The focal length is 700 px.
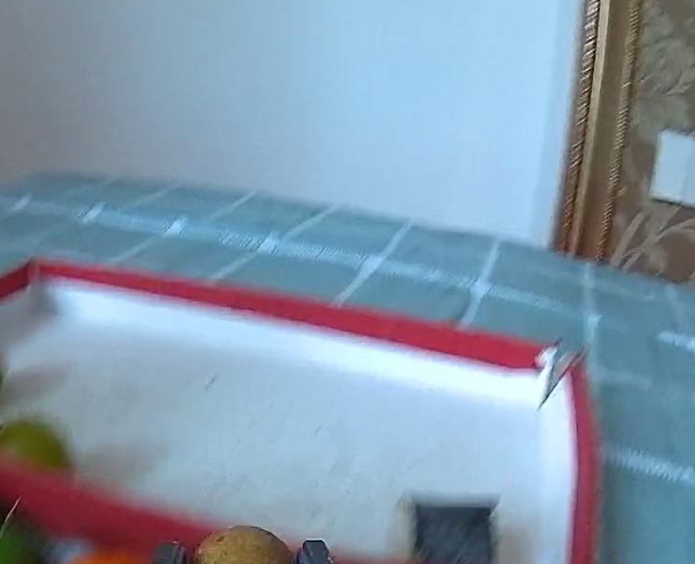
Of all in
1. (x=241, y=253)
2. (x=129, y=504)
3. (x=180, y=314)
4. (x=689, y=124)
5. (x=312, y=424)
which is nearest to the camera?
(x=129, y=504)

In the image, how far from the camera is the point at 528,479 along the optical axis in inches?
11.94

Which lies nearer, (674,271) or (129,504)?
(129,504)

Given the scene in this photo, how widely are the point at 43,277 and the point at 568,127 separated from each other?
0.675 metres

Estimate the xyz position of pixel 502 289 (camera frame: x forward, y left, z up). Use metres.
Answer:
(0.562, -0.125, -0.004)

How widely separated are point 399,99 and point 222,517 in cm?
77.0

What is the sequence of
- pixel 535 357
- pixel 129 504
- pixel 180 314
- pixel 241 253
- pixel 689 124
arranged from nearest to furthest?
pixel 129 504 < pixel 535 357 < pixel 180 314 < pixel 241 253 < pixel 689 124

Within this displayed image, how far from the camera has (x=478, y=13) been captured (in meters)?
0.901

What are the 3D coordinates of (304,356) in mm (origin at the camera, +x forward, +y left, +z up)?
(383, 24, -40)

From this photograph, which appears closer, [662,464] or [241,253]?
[662,464]

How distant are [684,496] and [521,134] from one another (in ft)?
2.338

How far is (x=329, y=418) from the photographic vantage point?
0.332m

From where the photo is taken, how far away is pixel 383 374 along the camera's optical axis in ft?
1.236

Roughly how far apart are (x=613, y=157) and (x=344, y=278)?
1.640 feet

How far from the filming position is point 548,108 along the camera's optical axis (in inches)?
36.84

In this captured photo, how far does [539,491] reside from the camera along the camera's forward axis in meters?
0.296

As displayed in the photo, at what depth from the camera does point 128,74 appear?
0.929 metres

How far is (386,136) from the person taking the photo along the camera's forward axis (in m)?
0.953

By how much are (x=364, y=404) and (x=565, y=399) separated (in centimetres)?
10.2

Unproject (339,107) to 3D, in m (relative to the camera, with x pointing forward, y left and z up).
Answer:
(0.941, 0.006, 0.237)

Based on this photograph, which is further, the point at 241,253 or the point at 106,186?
the point at 106,186

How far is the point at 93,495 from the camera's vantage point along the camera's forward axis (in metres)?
0.206

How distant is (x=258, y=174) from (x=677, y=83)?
585 mm
